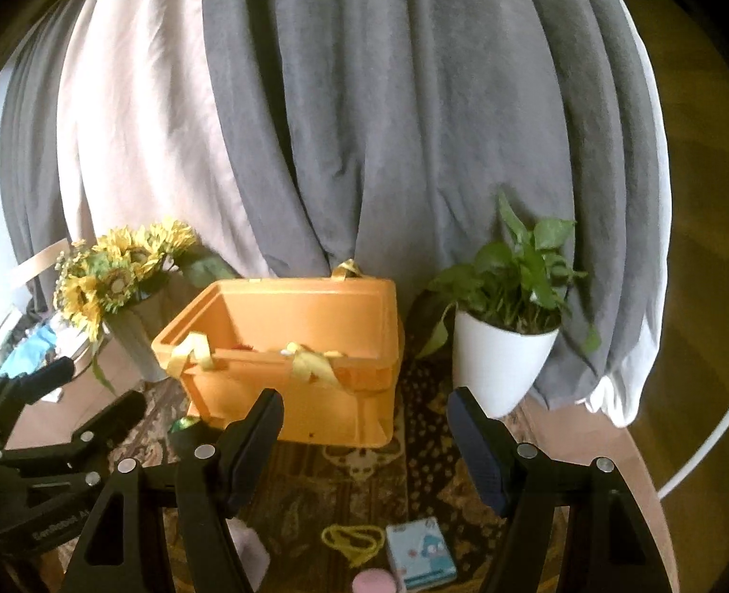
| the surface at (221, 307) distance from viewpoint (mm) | 437 |
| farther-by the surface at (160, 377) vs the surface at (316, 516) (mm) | 177 |
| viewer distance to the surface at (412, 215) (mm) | 384 |
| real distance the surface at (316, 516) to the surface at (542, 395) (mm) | 363 |
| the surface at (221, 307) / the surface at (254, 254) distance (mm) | 147 |
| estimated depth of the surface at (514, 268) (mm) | 275 |
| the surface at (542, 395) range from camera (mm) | 376 |
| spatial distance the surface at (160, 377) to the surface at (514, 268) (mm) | 573 |
